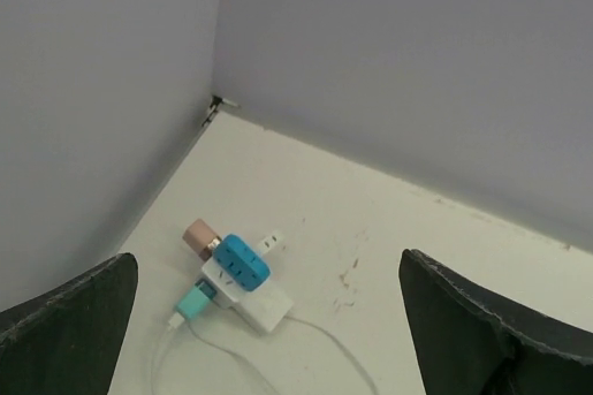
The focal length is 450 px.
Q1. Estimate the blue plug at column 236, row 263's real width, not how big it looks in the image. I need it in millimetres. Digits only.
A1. 63

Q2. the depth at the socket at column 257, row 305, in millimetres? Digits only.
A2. 544

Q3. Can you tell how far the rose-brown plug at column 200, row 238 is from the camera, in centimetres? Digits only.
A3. 54.0

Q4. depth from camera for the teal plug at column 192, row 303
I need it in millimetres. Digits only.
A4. 513

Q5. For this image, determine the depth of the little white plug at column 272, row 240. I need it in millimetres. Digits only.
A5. 559

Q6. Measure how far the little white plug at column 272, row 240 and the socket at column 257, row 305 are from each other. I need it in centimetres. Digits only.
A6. 8.1

